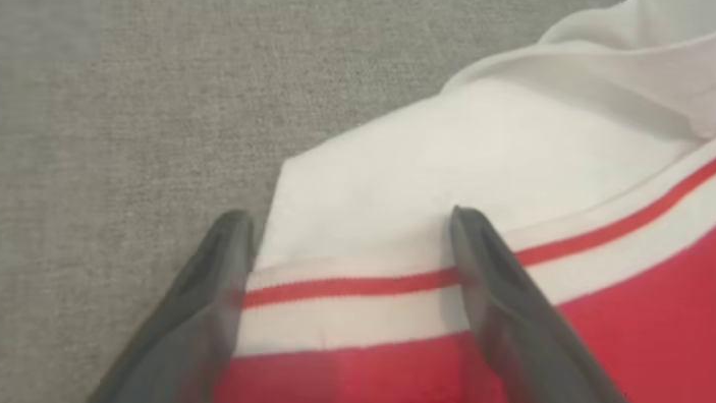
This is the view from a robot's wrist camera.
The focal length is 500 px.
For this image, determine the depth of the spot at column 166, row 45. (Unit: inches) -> Estimated at 5 inches.
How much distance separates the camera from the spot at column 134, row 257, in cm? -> Estimated at 10 centimeters.
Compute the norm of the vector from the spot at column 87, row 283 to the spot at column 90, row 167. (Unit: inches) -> It comes to 1 inch.
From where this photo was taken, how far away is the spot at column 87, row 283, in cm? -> I'd say 9 centimeters.
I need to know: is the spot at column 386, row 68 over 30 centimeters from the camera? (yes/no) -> no
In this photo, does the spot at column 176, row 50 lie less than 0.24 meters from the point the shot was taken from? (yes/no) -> yes
